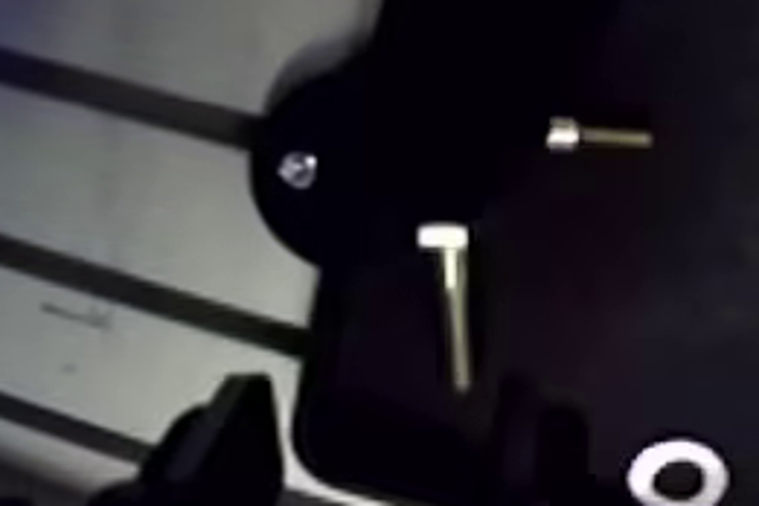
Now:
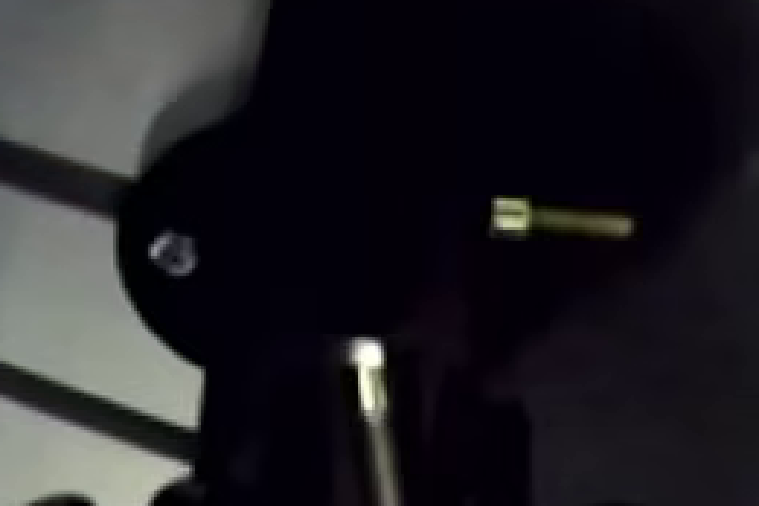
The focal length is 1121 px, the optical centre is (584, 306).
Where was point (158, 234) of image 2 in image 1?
[285, 155]
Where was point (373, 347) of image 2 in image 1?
[459, 231]
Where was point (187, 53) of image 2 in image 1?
[311, 17]
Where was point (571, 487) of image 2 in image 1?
[605, 355]
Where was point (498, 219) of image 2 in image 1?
[553, 134]
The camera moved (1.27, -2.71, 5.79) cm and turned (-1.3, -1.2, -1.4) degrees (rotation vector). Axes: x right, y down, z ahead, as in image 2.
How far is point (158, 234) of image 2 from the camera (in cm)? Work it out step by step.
In image 1: (285, 155)
Lens distortion: too large to triangulate
Depth ~ 17.6 cm
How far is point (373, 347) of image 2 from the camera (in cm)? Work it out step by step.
In image 1: (459, 231)
Lens distortion: small
With the camera's turn undone = (459, 231) rotated by (1.3, 1.2, 1.4) degrees = (485, 203)
Parallax in y = 203 - 347 = -144 px
Pixels from centre = 203 - 306 = -103 px
Depth = (focal length * move down - pixels from centre * move ahead) / parallax = (1121 * (-2.71) - (-103) * 5.79) / (-144) = (-3037.91 - (-596.37)) / (-144) = -2441.54 / (-144) = 17.0 cm
